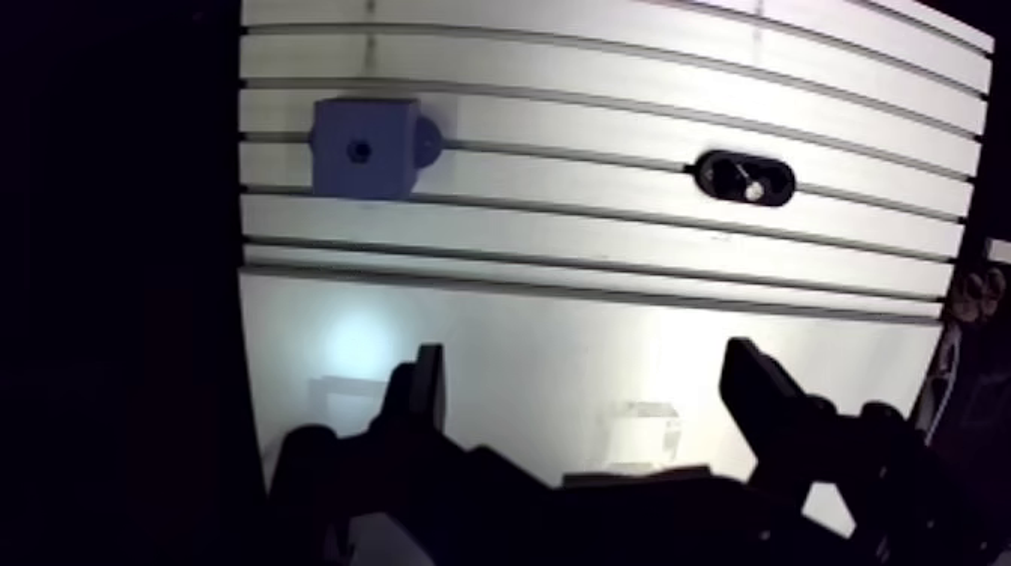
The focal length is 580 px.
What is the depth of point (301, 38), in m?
0.458
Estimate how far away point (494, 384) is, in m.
0.567
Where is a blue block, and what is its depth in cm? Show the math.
Position in the image: (376, 140)
Opposite edges: (376, 100), (376, 199)
Size in pixels = 199 - 100 = 99 px
Physical size ≈ 7.7 cm
Distance from the camera = focal length * physical size / size in pixels = 580 * 7.7 / 99 = 45.1 cm
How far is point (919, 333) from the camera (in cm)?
54.0
